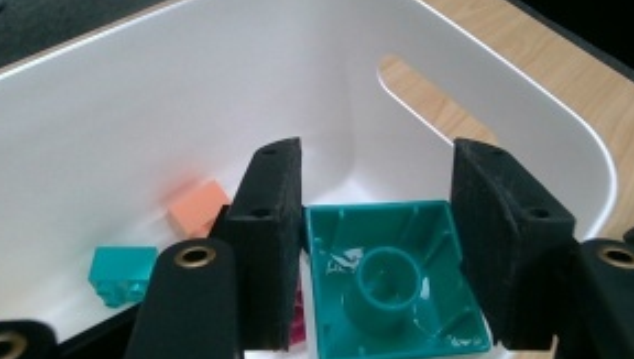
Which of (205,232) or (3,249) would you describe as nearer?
(3,249)

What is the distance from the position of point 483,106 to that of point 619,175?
0.218 meters

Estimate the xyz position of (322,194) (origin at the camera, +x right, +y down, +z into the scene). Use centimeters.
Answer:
(0.4, 1.0, 32.7)

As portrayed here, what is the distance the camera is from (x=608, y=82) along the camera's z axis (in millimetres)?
427

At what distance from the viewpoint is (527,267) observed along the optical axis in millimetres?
74

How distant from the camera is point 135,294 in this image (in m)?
0.255

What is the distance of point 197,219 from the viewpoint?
0.274m

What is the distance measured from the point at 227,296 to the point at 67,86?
0.537 ft

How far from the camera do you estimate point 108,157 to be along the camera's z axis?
0.764 ft

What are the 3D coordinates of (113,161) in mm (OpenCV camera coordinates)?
(-100, -9, 236)

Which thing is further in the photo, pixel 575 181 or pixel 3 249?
pixel 3 249

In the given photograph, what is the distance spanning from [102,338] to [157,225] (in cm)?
23.5

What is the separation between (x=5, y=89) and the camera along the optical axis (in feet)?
0.569

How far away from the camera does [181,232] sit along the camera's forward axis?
0.281 metres

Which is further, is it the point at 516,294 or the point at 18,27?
the point at 18,27

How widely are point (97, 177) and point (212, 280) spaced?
195 millimetres

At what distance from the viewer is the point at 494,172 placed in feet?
0.283
